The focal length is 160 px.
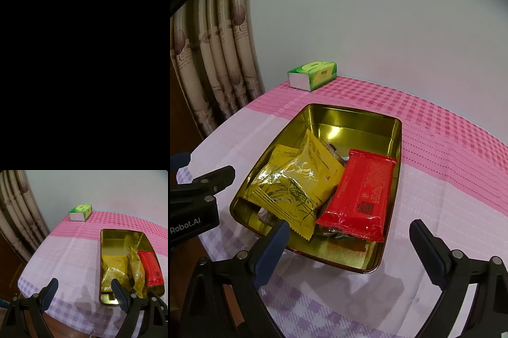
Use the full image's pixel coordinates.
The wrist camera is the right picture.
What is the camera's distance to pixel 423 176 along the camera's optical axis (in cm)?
23.6

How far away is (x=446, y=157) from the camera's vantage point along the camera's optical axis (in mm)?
260

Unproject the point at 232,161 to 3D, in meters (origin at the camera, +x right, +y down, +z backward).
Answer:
(-0.212, -0.017, -0.267)

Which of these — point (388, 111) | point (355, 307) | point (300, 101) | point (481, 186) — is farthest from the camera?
point (300, 101)

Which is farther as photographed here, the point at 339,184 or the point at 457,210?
the point at 457,210

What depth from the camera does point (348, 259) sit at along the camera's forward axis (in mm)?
164

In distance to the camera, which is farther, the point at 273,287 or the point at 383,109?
the point at 383,109

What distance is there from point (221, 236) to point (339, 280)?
7.08 inches

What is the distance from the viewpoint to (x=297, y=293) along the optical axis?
0.447 feet

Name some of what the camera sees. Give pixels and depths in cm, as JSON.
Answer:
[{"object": "gold tin", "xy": [399, 161], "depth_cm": 19.0}, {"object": "red snack packet", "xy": [366, 192], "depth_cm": 15.7}]

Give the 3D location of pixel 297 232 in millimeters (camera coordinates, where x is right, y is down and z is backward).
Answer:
(-42, 62, -147)

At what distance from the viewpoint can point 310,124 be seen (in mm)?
307

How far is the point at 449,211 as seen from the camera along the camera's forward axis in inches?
7.63

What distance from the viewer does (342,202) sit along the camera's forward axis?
15.0cm

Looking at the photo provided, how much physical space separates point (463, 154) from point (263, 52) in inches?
36.31

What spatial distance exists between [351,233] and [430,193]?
0.509 ft

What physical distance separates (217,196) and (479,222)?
44.7 centimetres

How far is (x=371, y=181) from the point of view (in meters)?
0.167
